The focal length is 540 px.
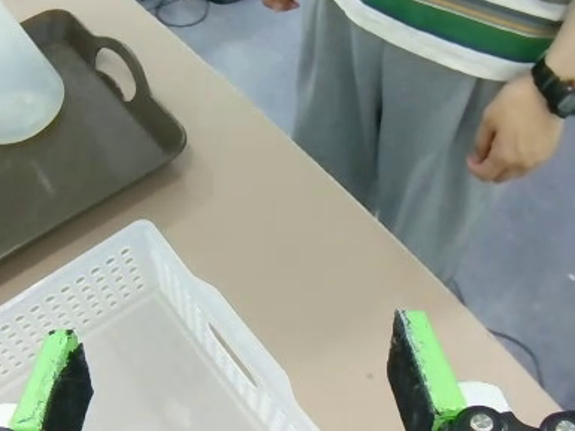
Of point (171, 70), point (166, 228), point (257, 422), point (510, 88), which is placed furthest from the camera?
point (171, 70)

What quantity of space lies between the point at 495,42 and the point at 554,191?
46.81 inches

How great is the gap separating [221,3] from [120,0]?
1.506 meters

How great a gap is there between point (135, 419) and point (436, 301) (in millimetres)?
241

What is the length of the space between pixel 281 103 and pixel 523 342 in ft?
3.333

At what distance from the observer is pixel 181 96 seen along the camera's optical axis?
20.33 inches

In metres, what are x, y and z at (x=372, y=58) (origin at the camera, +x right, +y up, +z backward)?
(0.108, 0.193, -0.647)

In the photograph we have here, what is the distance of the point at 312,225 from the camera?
1.451 ft

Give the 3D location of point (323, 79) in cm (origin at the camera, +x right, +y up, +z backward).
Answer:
(5.2, 18.8, -73.5)

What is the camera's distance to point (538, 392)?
368 mm

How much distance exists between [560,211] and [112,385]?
1476 millimetres

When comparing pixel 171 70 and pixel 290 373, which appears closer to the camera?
pixel 290 373

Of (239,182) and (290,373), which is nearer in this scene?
(290,373)

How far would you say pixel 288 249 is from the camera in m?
0.429

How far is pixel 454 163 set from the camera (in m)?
0.671

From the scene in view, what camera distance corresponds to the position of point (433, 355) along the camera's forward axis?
0.373ft

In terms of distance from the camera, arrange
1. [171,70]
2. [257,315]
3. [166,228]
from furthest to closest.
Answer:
[171,70]
[166,228]
[257,315]

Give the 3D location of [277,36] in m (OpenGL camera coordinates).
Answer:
(-0.030, 0.650, -1.899)

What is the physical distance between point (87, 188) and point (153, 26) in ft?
0.771

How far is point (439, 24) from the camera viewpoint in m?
0.522

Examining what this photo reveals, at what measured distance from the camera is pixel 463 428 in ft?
0.289

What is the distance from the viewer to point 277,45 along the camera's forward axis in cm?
187.1

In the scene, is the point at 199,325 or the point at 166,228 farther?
the point at 166,228
